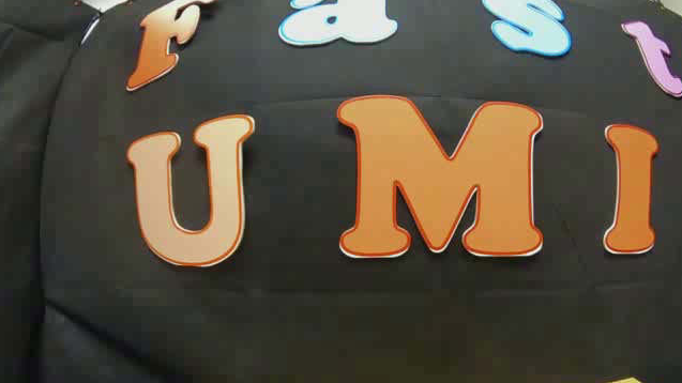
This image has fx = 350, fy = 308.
When the spot at pixel [591, 106] and the spot at pixel [110, 60] are compared by camera distance, the farther is the spot at pixel [110, 60].
From the look of it, the spot at pixel [251, 274] is 23 in from the camera.
The direct distance between the spot at pixel [437, 101] and the spot at pixel [188, 97] works out to 18 in.
The z-distance from the camera to the spot at pixel [188, 97] is 24 in.
